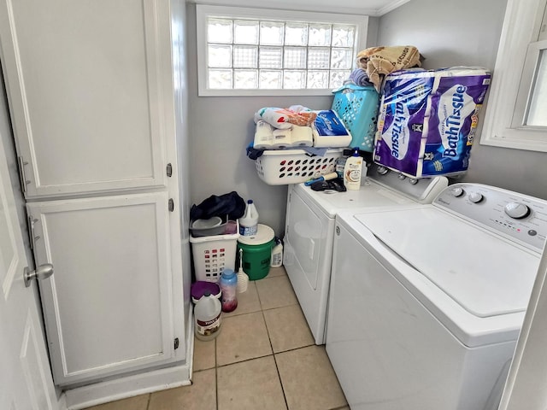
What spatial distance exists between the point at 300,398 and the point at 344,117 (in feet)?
5.88

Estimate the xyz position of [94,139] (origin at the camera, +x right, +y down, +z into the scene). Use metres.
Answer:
(-0.67, -0.24, 1.14)

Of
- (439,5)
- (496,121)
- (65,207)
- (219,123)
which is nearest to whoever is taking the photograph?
(65,207)

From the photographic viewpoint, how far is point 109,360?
55.8 inches

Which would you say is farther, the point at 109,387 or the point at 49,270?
the point at 109,387

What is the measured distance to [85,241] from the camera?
1.23 meters

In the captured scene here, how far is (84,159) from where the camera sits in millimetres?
1146

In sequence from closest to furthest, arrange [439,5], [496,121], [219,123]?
[496,121] < [439,5] < [219,123]

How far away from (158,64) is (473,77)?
1407 millimetres

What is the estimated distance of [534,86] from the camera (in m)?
1.35

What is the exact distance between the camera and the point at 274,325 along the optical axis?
6.48 ft

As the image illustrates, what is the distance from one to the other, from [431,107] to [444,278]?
954 millimetres

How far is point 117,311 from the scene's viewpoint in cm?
136

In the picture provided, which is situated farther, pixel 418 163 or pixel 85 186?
pixel 418 163

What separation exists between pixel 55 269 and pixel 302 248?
1.34 metres

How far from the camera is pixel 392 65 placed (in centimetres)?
184

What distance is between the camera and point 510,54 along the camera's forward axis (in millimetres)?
1356

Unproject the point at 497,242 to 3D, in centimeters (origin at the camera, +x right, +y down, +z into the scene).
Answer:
(87, 14, 118)

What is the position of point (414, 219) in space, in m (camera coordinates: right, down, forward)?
(0.65, 0.07, 1.41)

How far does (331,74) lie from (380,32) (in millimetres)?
470

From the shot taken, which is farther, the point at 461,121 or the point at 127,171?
the point at 461,121

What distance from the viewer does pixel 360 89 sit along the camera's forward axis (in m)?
2.05

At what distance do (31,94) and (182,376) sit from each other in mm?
1411
